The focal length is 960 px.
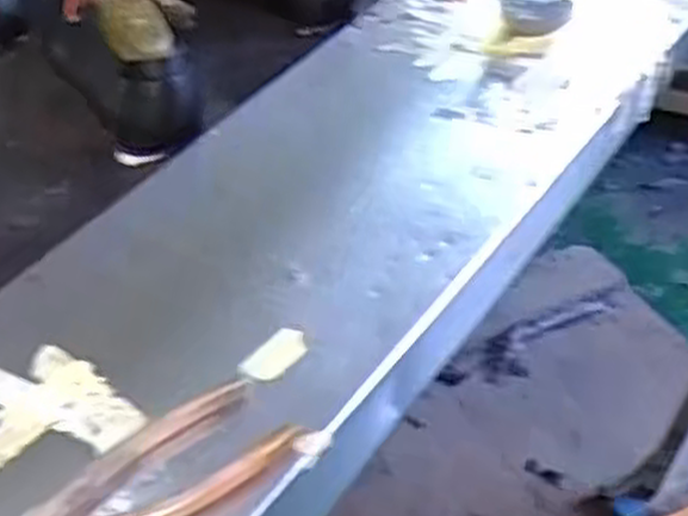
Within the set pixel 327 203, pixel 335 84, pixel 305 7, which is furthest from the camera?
pixel 305 7

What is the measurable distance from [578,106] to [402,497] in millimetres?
594

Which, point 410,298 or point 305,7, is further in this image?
point 305,7

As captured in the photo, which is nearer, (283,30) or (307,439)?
(307,439)

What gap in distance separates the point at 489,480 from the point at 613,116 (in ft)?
1.895

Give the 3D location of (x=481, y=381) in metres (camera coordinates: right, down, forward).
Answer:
(0.174, 0.158, 1.228)

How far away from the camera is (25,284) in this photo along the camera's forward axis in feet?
1.794

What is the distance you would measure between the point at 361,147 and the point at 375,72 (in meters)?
0.094

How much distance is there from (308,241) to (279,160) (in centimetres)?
6.9

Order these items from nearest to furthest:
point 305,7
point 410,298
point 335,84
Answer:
point 410,298 → point 335,84 → point 305,7

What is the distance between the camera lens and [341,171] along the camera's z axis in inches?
23.82

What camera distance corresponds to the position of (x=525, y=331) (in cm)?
129.1

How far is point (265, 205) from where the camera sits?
57.3 centimetres

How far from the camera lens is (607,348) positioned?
4.266 ft

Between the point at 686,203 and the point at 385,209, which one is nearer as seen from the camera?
the point at 385,209

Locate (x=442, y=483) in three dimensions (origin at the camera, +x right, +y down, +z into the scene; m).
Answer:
(0.114, 0.262, 1.111)

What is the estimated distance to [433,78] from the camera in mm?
687

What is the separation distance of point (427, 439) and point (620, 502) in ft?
0.738

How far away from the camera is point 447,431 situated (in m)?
1.153

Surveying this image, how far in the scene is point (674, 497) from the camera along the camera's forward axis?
1.083m

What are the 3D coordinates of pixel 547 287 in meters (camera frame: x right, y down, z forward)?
(0.274, 0.041, 1.318)

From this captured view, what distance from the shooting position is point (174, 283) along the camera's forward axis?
536 mm

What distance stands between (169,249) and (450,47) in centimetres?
28.3
